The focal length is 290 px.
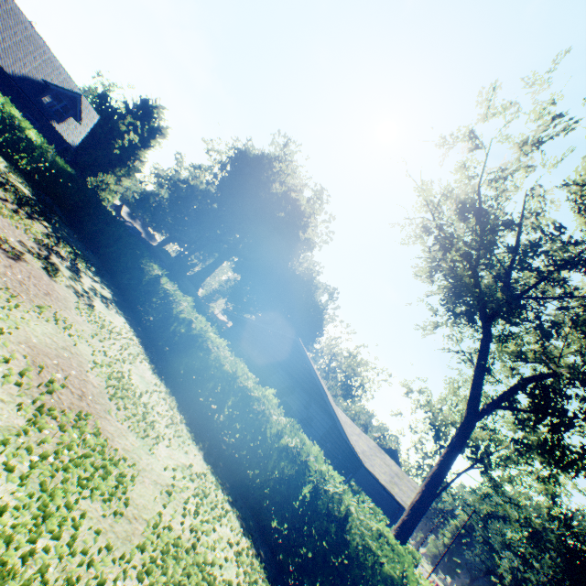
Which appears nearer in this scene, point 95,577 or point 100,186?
point 95,577

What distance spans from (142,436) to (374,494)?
5577 centimetres

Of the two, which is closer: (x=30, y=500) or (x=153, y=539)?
(x=30, y=500)

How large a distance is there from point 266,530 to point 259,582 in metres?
2.11

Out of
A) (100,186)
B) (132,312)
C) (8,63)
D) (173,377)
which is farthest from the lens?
(100,186)

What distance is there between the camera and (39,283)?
26.4 feet

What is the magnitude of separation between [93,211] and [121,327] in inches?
624

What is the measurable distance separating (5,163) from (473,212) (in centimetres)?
2745

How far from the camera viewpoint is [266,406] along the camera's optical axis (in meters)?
10.6

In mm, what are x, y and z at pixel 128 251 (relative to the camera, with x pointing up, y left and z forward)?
(2508, 9895, 17641)

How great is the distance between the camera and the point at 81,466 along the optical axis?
4.20 meters

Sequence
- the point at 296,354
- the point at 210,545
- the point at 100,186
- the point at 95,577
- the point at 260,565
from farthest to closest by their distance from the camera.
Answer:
the point at 100,186 > the point at 296,354 > the point at 260,565 > the point at 210,545 > the point at 95,577

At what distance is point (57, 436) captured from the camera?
4.30 metres

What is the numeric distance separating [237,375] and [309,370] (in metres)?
8.16

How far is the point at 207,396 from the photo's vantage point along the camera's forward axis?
10656 mm

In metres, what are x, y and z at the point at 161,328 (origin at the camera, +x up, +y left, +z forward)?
(-1.60, 5.97, 13.31)

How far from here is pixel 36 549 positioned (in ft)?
9.46

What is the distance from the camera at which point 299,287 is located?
5347 centimetres

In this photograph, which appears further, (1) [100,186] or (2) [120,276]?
(1) [100,186]

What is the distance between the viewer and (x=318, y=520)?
7.91 metres

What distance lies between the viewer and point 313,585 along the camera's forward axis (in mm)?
7125

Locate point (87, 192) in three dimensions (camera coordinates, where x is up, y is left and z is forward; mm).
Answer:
(7480, 15336, 21859)

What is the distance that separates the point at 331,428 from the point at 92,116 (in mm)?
37280
